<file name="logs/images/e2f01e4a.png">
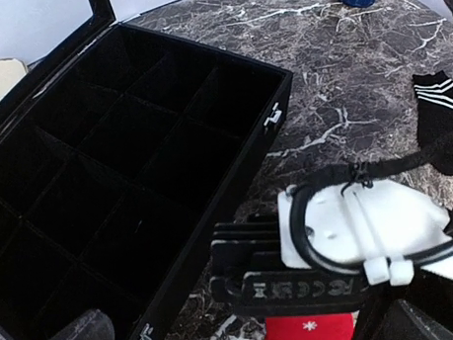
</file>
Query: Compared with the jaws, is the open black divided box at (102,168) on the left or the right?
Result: left
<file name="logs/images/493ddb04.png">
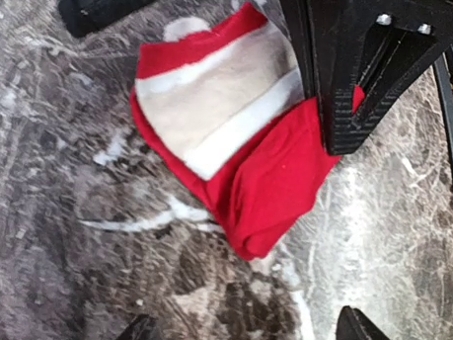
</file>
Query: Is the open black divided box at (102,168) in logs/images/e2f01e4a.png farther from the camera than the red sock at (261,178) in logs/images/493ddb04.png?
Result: yes
